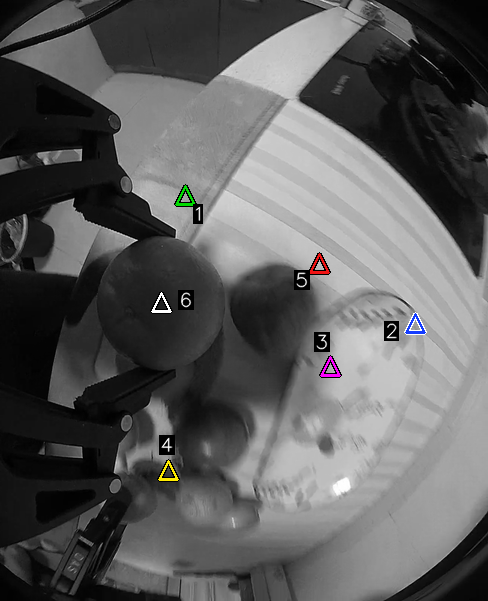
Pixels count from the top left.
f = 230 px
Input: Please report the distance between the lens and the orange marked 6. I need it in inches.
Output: 3.5 inches
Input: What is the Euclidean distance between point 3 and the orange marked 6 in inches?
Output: 7.1 inches
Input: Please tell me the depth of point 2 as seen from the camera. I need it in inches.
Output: 7.4 inches
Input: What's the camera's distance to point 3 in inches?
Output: 8.0 inches
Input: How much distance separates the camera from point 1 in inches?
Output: 7.4 inches
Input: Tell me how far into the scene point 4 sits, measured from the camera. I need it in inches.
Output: 8.3 inches
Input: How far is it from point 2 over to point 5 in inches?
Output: 5.1 inches
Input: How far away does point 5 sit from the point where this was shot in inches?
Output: 7.9 inches
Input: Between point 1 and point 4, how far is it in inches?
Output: 11.7 inches
